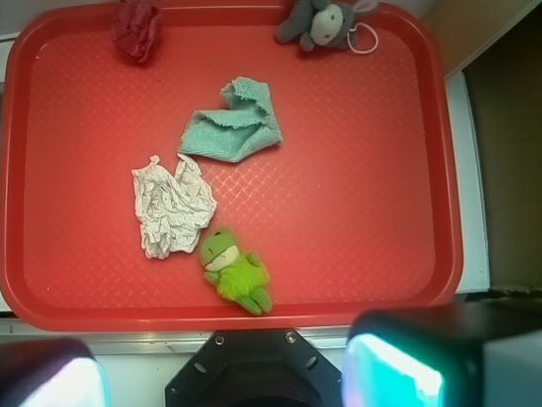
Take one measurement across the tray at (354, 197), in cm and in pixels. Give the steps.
Physical size ≈ 40.8 cm
Opposite edges: (0, 167), (452, 161)
Size in the image = √((452 − 0)² + (167 − 161)²) = 452 px
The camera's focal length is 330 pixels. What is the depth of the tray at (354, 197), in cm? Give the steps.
Depth = focal length × physical size ÷ size in the image = 330 × 40.8 ÷ 452 = 29.8 cm
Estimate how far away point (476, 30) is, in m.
0.25
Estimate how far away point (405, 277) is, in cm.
29.2
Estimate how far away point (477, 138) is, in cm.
30.9
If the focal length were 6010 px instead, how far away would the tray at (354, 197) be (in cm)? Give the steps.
Depth = focal length × physical size ÷ size in the image = 6010 × 40.8 ÷ 452 = 542.5 cm
